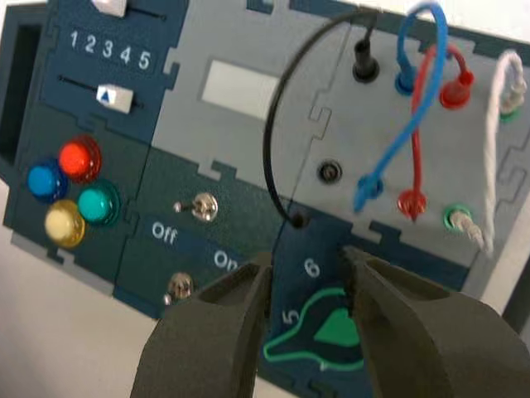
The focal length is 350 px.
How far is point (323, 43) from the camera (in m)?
0.19
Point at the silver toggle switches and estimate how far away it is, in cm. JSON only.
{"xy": [204, 207], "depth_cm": 21.0}
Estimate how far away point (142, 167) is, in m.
0.23
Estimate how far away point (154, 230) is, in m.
0.23
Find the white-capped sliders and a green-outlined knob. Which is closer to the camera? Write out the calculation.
White-capped sliders: pixel (115, 99), depth ~ 21.2 cm
Green-outlined knob: pixel (338, 328), depth ~ 17.5 cm
Compare the depths: 17.5 < 21.2
Closer: green-outlined knob
